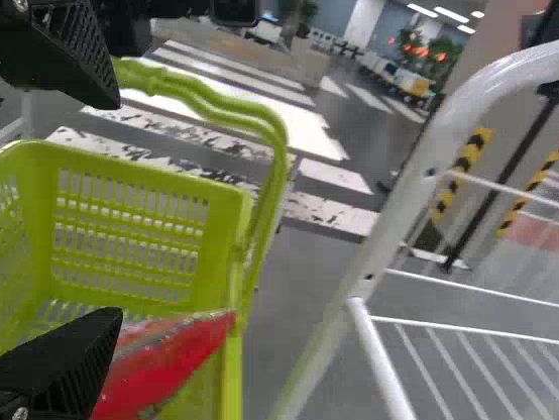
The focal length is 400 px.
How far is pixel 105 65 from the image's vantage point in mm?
176

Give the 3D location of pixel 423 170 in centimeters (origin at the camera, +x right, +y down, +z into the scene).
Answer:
(7.9, -2.2, 21.8)

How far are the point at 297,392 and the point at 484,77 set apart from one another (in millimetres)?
256

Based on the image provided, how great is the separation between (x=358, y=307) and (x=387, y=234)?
0.050 metres

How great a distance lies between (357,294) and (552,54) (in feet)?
0.553

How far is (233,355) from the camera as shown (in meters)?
0.255

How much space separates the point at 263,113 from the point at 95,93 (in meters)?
0.108

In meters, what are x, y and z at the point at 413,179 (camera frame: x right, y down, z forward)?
(0.075, -0.017, 0.222)

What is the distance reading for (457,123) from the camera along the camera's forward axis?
0.205 m

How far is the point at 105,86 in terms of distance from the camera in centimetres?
17.7

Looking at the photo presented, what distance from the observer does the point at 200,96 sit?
24.9 centimetres

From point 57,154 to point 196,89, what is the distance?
22.9 cm

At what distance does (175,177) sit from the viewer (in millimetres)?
419

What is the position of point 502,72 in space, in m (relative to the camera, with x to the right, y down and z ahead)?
(0.113, -0.070, 0.199)

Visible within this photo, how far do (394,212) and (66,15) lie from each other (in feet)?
0.610

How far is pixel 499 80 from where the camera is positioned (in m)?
0.199

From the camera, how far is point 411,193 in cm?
22.4

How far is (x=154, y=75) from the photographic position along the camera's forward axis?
239mm
